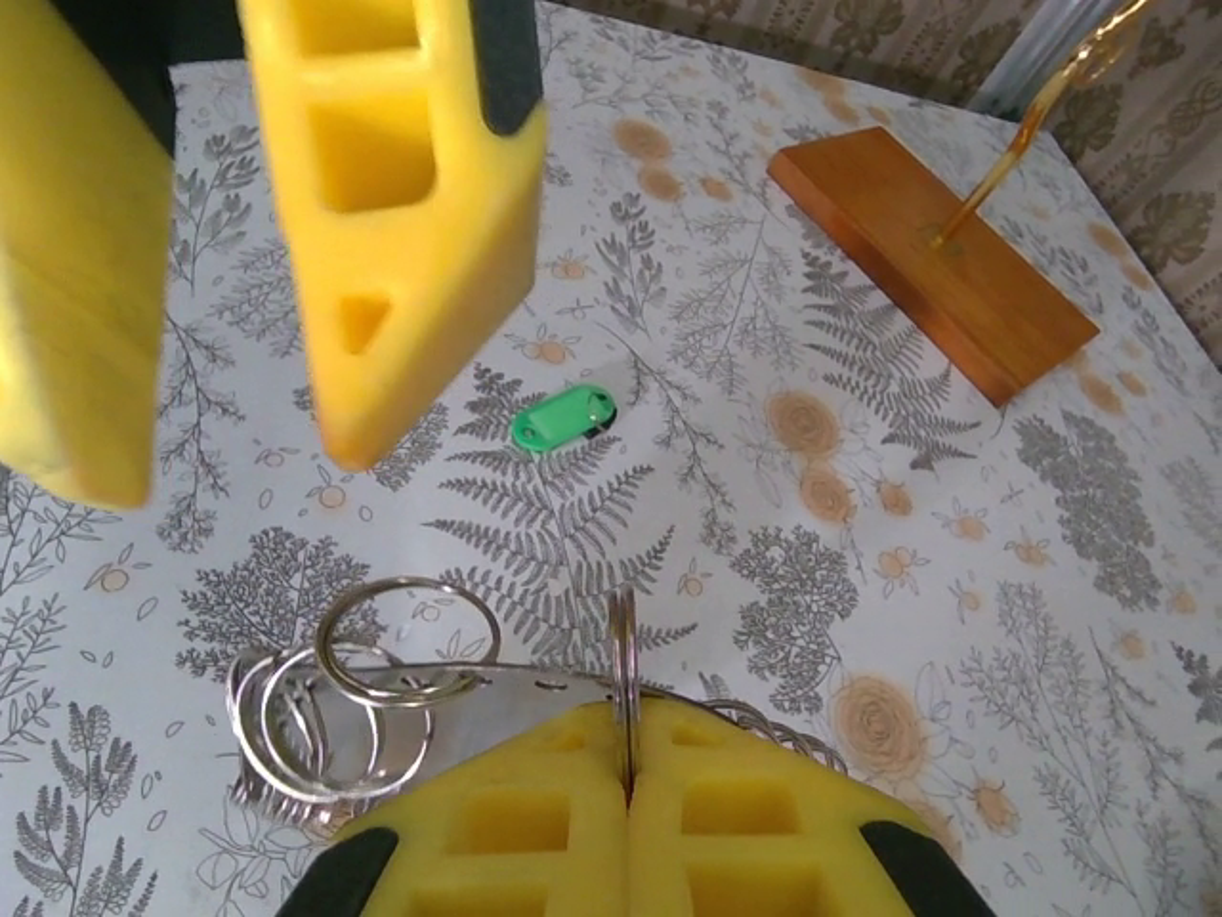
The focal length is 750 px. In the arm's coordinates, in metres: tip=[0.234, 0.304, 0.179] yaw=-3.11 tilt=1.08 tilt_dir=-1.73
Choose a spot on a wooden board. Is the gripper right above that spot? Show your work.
Wooden board: at (974, 295)
Where the gripper would land: (439, 879)
Error right in the picture ~ 0.282 m
Error up in the picture ~ 0.316 m
Picture right, in the arm's axes = (cos(yaw), sin(yaw)) = (cos(-3.11), sin(-3.11)) = (-1.000, -0.032)
Picture up, in the arm's axes = (-sin(yaw), cos(yaw)) = (0.032, -1.000)
Move = error right * picture right + error up * picture up = 0.282 * (-1.000, -0.032) + 0.316 * (0.032, -1.000) = (-0.272, -0.325) m
Goal = tip + move = (0.234, 0.304) + (-0.272, -0.325) = (-0.038, -0.021) m
Length of the move = sqrt((-0.272)**2 + (-0.325)**2) = 0.424 m
Lined up (within 0.02 m)? 0.424 >= 0.02, so no
